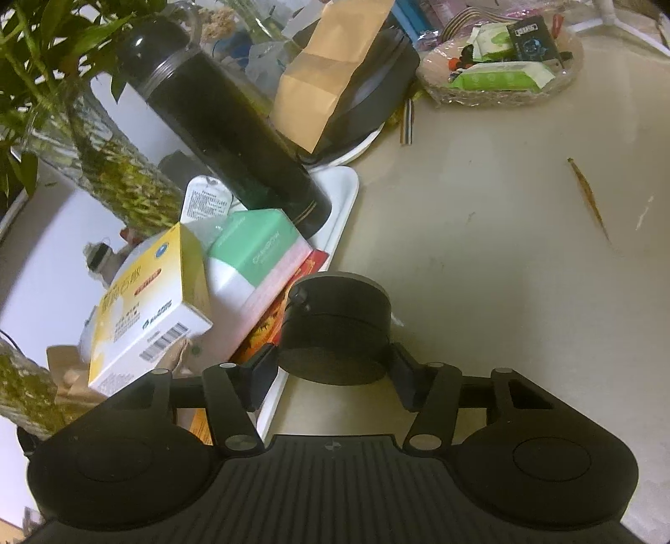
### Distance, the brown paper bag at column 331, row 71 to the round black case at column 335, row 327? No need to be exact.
Around 0.26m, point to point.

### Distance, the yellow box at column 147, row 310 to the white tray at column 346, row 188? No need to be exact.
Around 0.20m, point to point.

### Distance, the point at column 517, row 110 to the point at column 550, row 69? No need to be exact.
Around 0.06m, point to point.

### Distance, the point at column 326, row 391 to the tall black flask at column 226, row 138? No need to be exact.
Around 0.20m, point to point.

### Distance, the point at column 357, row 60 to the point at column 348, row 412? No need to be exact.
Around 0.29m, point to point.

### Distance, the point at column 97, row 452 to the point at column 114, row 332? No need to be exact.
Around 0.17m, point to point.

